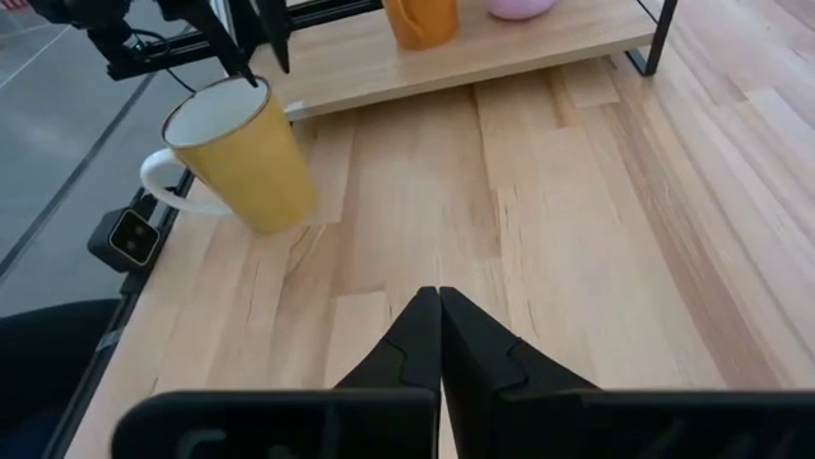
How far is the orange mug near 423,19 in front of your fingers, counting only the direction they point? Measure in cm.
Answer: around 37.5 centimeters
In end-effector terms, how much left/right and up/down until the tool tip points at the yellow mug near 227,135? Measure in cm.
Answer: 14.2 centimeters to the left and 1.6 centimeters up
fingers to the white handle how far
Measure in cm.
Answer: around 31.7 centimeters
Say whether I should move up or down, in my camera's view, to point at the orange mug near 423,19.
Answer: up
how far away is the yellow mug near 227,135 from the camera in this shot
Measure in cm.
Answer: around 30.6 centimeters
